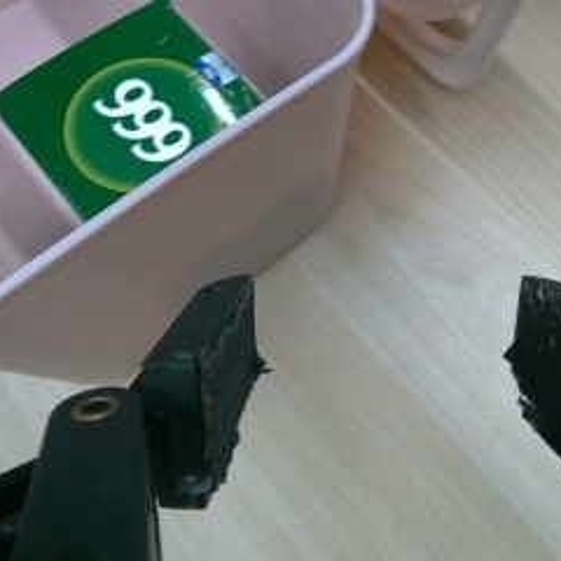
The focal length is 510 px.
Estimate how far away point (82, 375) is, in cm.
18.7
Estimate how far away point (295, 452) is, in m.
0.223
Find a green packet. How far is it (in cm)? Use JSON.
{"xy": [139, 92], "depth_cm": 17.9}
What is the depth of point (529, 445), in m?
0.231
